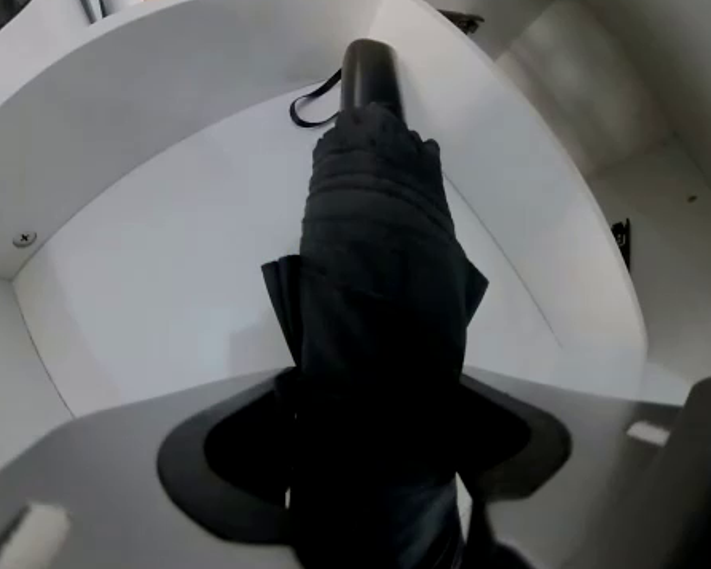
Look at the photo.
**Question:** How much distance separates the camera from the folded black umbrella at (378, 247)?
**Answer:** Approximately 9 centimeters.

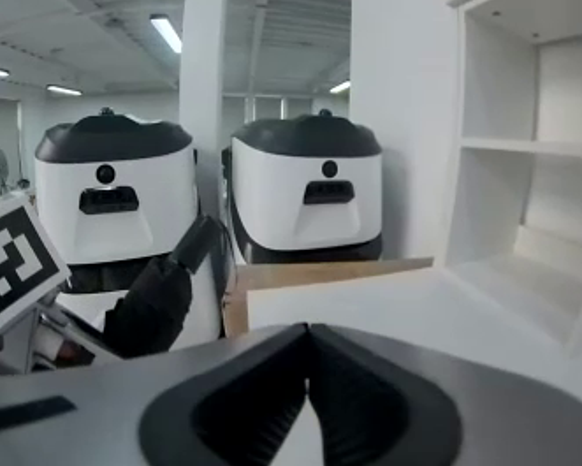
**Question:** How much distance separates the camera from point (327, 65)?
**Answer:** Approximately 431 centimeters.

